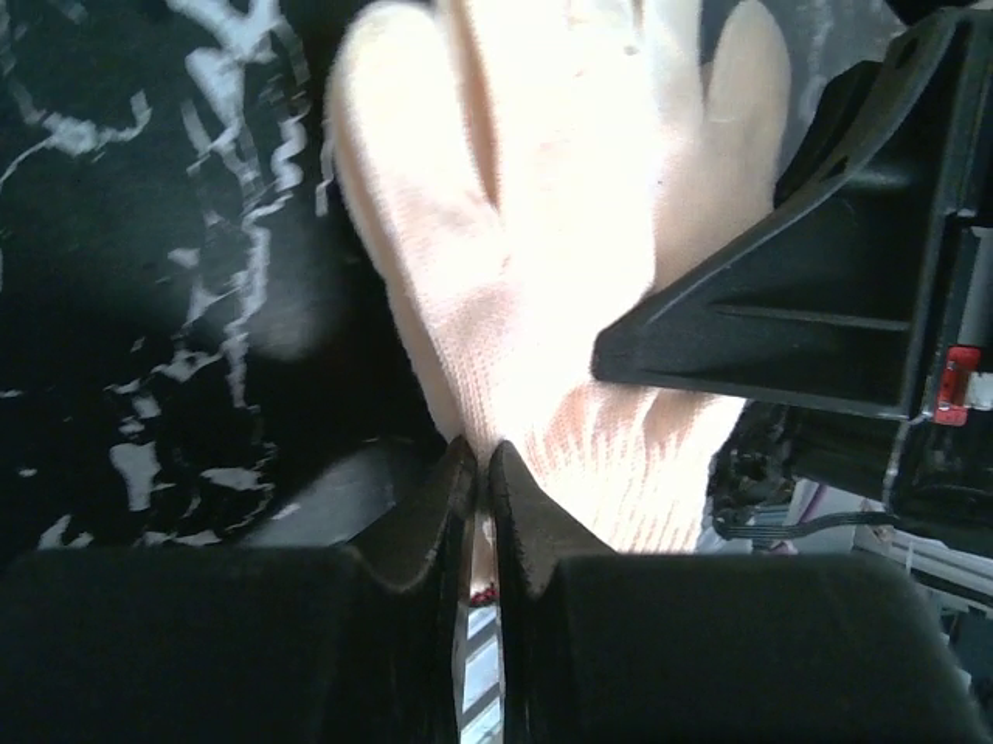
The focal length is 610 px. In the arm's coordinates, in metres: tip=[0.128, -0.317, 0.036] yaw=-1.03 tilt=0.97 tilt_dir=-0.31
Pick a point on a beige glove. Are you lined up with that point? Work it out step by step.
Beige glove: at (543, 166)
Going straight down, the gripper lands at: (414, 428)
Offset right in the image ≈ 0.030 m
Offset up in the image ≈ 0.067 m
Image right, in the arm's axes = (cos(yaw), sin(yaw)) = (cos(-1.03), sin(-1.03)) = (0.515, -0.857)
Image up, in the arm's axes = (-sin(yaw), cos(yaw)) = (0.857, 0.515)
Move = offset right × image right + offset up × image up = 0.030 × (0.515, -0.857) + 0.067 × (0.857, 0.515) = (0.073, 0.009) m
Target = tip + move = (0.128, -0.317) + (0.073, 0.009) = (0.201, -0.308) m
Length of the move = √(0.073² + 0.009²) = 0.074 m
Lined up (within 0.02 m)? 0.074 ≥ 0.02, so no
